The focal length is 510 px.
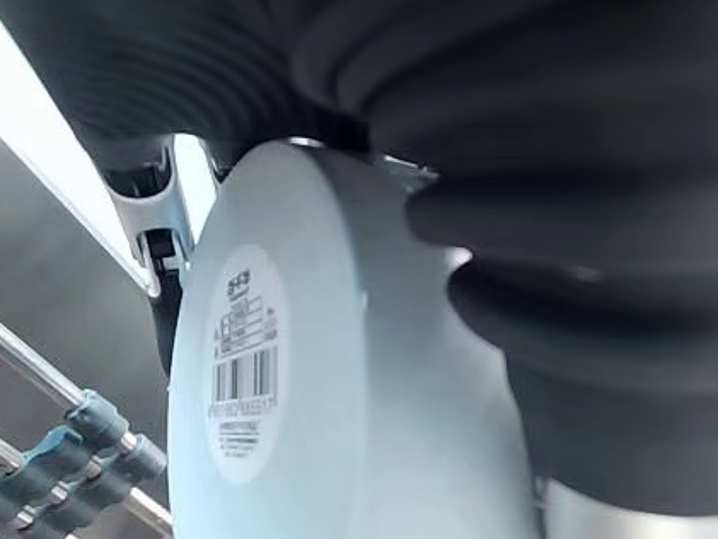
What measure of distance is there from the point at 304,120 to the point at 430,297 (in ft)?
0.13

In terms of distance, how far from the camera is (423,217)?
0.07m

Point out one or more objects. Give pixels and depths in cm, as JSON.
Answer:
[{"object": "barcode sticker", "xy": [239, 372], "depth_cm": 8.9}]

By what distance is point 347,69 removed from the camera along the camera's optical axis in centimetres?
6.3

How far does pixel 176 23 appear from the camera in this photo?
7.2 cm

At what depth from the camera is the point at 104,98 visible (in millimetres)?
89

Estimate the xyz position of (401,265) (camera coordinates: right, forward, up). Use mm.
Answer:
(6, 70, 1)

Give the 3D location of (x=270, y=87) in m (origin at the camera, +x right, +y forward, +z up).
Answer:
(-0.014, 0.082, 0.028)

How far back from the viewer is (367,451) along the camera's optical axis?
0.206 feet

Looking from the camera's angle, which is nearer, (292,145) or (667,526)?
(667,526)

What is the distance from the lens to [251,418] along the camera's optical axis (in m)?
0.09

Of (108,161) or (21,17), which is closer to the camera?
(21,17)

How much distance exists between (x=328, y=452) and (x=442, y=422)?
0.02 metres

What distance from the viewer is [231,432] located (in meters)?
0.09

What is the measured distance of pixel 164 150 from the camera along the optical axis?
0.403ft

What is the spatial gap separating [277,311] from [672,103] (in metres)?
0.06

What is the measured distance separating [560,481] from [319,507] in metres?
0.03
